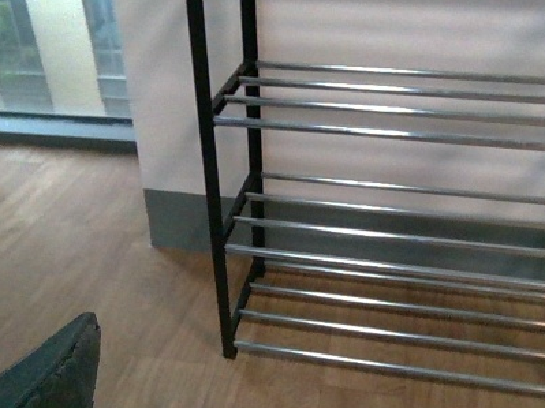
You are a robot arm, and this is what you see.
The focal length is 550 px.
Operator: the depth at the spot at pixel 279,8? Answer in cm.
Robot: ~69.1 cm.
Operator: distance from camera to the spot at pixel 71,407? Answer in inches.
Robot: ~3.4 in.
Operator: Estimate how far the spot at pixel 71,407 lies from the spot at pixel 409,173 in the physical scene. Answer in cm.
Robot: ~75.5 cm.
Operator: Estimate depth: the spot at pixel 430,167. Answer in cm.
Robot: ~78.4 cm.
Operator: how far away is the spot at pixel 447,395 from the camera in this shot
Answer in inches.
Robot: ~27.1 in.
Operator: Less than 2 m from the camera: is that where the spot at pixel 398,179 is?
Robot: Yep.
